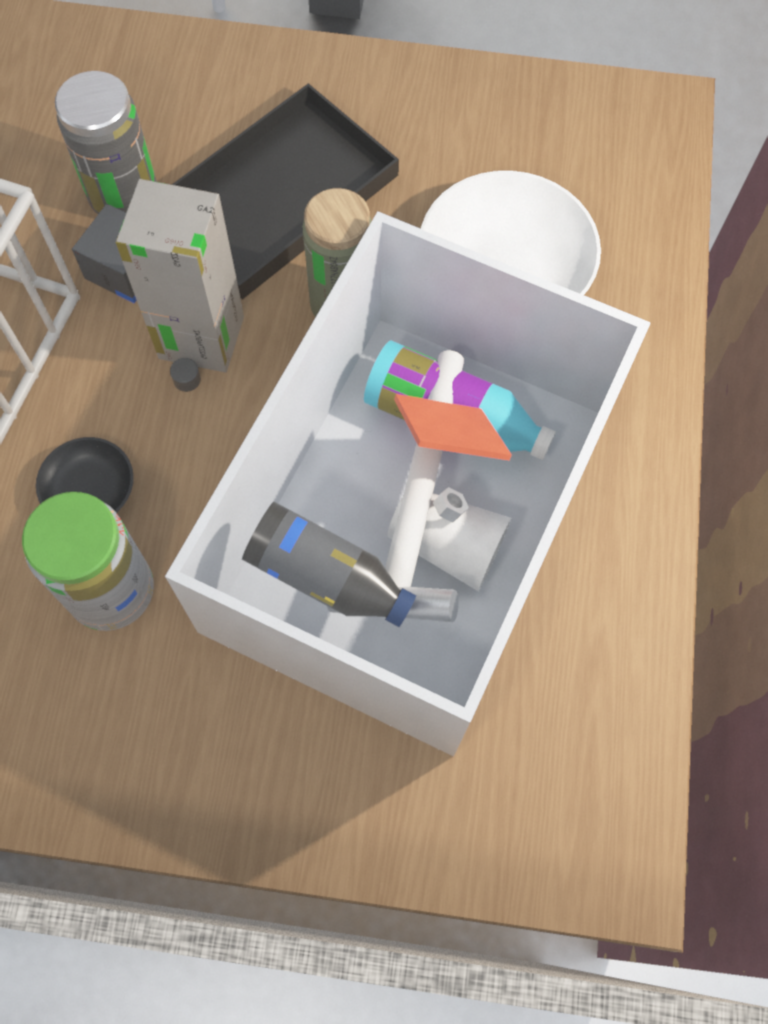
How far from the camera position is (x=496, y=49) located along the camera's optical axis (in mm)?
2327

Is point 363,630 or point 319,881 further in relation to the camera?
point 363,630

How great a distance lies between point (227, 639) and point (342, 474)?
0.203m

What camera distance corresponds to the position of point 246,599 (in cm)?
100.9

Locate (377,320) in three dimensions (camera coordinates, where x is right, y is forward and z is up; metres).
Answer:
(-0.007, 1.107, 0.196)

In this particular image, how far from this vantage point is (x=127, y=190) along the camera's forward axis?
1.115 metres

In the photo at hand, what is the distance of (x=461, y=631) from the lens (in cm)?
100.1

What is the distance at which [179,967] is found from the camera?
1.665 metres

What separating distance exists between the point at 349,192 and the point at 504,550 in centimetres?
36.3

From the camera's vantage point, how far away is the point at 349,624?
1.002 metres

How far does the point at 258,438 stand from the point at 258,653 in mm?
196

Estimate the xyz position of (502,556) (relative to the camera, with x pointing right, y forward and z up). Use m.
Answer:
(0.113, 1.028, -0.042)

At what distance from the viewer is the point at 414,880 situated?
3.033 feet

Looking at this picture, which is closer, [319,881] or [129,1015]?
[319,881]

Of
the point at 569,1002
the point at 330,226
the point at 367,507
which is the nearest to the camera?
the point at 569,1002

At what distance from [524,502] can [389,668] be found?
0.210 m

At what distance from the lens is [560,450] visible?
1.068 meters
